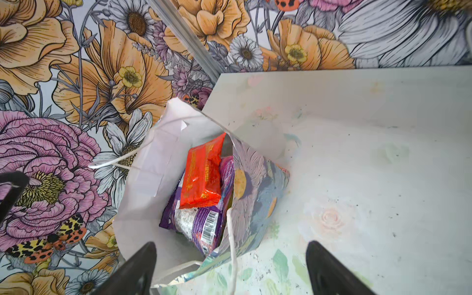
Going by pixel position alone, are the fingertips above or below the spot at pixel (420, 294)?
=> In the camera image, the fingertips are above the spot at pixel (420, 294).
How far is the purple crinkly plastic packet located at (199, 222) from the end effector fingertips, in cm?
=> 13.2 cm away.
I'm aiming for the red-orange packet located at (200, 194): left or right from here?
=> The red-orange packet located at (200, 194)? left.
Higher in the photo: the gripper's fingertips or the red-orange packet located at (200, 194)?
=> In the photo, the red-orange packet located at (200, 194) appears higher than the gripper's fingertips.
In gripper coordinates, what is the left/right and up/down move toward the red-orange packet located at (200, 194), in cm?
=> In the end effector's frame, pointing the fingers straight at the red-orange packet located at (200, 194) calls for a shift of 3.8 cm to the left and 5.1 cm down.
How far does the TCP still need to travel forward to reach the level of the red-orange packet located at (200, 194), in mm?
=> The red-orange packet located at (200, 194) is 111 mm ahead.
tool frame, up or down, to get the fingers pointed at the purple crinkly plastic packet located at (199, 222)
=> In the gripper frame, pointing straight at the purple crinkly plastic packet located at (199, 222) requires the gripper to move down.
